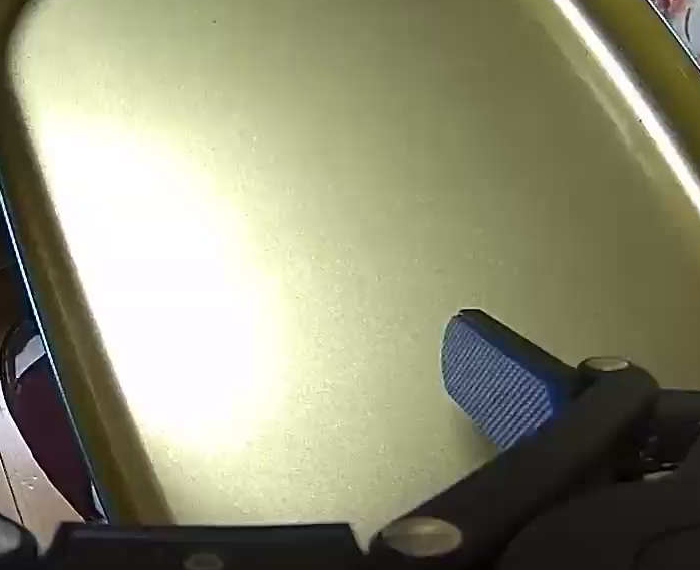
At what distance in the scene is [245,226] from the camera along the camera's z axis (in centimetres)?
21.5

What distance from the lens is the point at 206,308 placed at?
20.8cm

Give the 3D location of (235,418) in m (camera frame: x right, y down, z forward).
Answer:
(-0.030, 0.037, 0.201)

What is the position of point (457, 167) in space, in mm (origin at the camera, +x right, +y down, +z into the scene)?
(33, -35, 226)

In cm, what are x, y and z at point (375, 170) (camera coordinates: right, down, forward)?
(0.8, -3.4, 22.4)

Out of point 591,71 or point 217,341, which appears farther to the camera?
point 591,71

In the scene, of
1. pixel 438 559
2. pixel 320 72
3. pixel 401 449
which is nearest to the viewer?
pixel 438 559

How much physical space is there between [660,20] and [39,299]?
0.20 meters

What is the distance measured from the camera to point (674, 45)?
209 millimetres

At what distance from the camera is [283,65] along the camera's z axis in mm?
231

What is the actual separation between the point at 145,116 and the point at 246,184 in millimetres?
39

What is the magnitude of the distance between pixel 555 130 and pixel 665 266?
0.06 m

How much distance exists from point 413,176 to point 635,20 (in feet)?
0.30

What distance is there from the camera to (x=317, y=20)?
0.773ft

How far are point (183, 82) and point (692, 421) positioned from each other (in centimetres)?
18.6

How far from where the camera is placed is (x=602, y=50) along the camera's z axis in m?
0.23

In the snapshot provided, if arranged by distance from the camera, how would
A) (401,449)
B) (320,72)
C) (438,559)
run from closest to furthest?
(438,559)
(401,449)
(320,72)

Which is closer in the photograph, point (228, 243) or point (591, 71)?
point (228, 243)

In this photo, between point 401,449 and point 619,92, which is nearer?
point 401,449

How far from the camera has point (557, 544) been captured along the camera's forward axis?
62 mm

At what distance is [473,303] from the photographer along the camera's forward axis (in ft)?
0.71

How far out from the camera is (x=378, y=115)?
228 millimetres

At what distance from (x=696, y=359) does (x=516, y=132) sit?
9.1 centimetres
